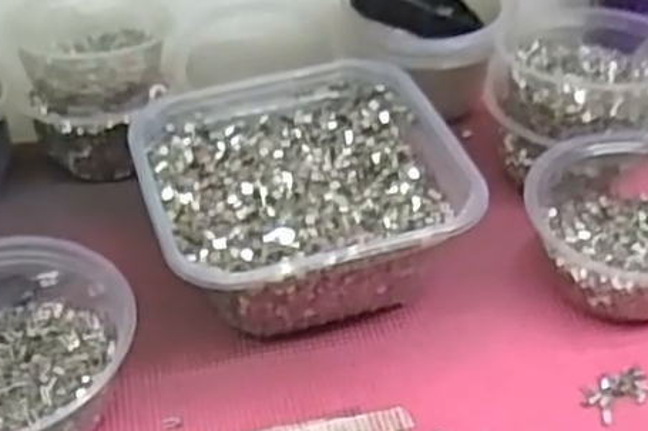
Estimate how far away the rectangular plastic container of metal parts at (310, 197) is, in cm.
55.0
